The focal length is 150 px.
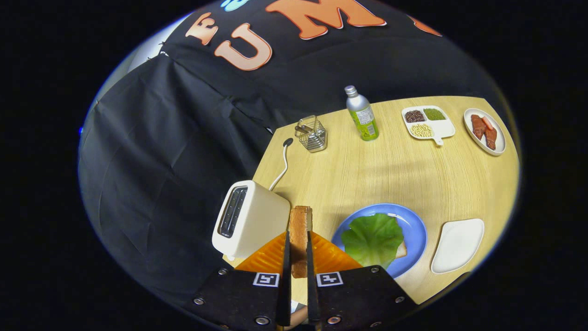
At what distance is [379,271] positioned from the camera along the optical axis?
0.056 m

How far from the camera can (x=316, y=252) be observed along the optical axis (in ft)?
0.320

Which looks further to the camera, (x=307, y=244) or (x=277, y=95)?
(x=277, y=95)

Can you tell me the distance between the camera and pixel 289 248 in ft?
0.350

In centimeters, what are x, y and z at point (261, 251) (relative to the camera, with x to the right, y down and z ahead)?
(-2.6, 7.6, 9.8)

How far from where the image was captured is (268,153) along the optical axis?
727mm

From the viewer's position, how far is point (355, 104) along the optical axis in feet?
1.064

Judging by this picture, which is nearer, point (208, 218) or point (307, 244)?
point (307, 244)

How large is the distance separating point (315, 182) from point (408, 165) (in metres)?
0.275

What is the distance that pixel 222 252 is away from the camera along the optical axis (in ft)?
0.852

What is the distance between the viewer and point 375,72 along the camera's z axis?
1.386ft

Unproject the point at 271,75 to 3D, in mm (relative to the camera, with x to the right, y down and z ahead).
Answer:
(-120, -528, 649)

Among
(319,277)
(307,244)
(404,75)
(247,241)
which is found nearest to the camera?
(319,277)

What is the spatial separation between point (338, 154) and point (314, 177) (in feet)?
0.365

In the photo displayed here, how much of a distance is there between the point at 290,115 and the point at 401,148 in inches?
29.76

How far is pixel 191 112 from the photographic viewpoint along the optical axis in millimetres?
776

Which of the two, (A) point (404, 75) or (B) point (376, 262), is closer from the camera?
(B) point (376, 262)

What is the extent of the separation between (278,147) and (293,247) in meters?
0.618

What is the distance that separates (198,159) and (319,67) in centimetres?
85.2

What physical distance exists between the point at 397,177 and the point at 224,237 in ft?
1.435

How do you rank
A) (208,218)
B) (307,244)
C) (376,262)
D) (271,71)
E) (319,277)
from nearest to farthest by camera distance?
(319,277) < (307,244) < (376,262) < (271,71) < (208,218)

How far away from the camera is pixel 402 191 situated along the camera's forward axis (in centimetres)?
27.8

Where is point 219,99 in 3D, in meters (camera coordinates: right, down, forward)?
(-0.510, -0.522, 0.865)
